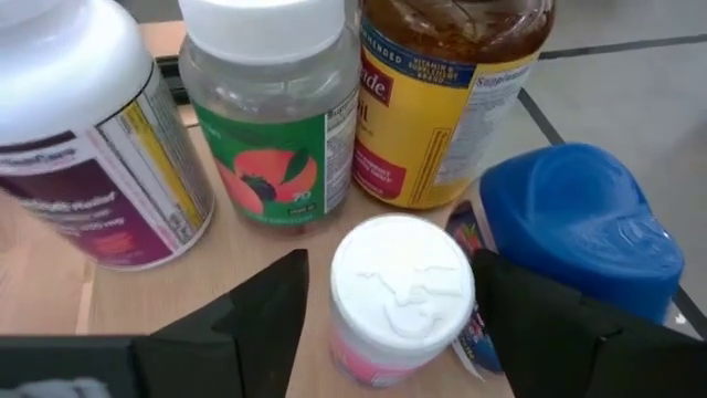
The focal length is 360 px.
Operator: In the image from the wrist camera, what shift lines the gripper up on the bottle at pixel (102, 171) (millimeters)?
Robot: left: 90 and up: 25
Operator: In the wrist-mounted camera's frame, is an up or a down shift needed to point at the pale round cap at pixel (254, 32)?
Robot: up
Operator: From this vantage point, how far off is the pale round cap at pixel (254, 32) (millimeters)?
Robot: 95
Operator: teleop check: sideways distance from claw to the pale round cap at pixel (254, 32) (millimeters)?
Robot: left: 38
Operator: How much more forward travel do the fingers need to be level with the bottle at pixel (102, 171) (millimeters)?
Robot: 11
